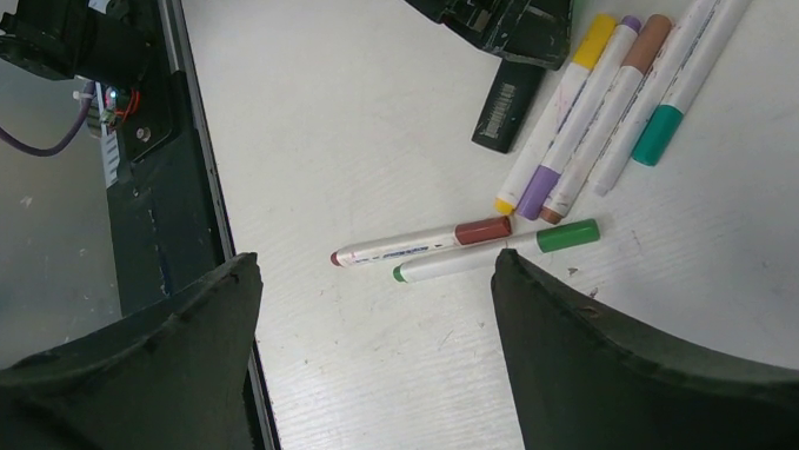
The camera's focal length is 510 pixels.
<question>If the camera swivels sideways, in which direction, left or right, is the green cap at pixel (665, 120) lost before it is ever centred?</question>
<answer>left</answer>
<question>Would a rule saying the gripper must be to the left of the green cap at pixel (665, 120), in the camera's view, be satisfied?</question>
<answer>yes</answer>
